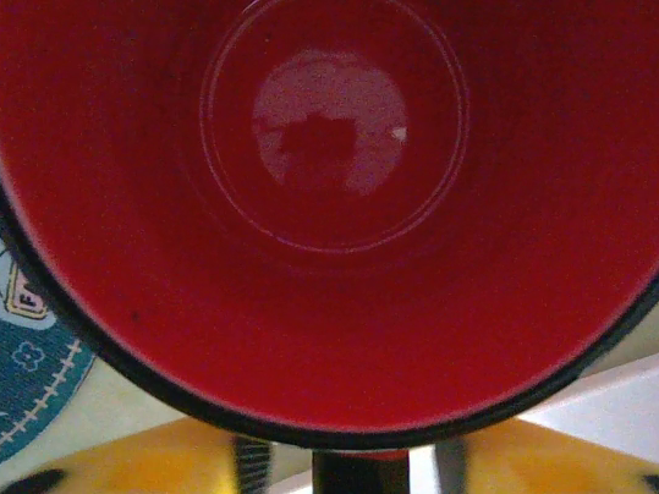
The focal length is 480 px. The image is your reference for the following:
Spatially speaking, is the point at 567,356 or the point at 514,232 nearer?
the point at 567,356

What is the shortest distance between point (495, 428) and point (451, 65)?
3.67 inches

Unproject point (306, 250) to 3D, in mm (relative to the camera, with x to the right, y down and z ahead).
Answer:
(-7, 1, 137)

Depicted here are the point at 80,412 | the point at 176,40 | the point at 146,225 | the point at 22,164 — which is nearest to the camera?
the point at 22,164

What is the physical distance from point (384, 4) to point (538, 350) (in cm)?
10.1

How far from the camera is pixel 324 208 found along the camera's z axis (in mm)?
138

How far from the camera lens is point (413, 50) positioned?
0.426ft

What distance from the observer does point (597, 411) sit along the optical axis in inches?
6.43

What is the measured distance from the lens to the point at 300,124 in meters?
0.134

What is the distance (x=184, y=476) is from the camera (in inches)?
2.53

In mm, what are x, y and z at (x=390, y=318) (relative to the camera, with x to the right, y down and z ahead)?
(12, 14, 93)

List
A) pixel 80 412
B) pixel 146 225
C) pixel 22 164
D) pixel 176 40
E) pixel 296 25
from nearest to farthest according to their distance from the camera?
pixel 22 164, pixel 146 225, pixel 176 40, pixel 296 25, pixel 80 412

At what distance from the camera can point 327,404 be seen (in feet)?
0.215

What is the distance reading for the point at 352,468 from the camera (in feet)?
0.243

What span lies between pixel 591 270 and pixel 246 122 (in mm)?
96

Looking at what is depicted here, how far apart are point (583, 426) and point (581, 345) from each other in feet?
0.420

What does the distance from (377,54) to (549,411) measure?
5.12 inches

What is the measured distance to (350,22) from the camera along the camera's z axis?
12.8 centimetres

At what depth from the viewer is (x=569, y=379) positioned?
0.200ft

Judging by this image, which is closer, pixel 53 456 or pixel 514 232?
pixel 514 232

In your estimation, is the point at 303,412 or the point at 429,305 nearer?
the point at 303,412

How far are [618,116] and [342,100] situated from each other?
78mm

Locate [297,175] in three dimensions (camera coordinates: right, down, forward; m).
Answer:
(-0.009, -0.020, 0.136)
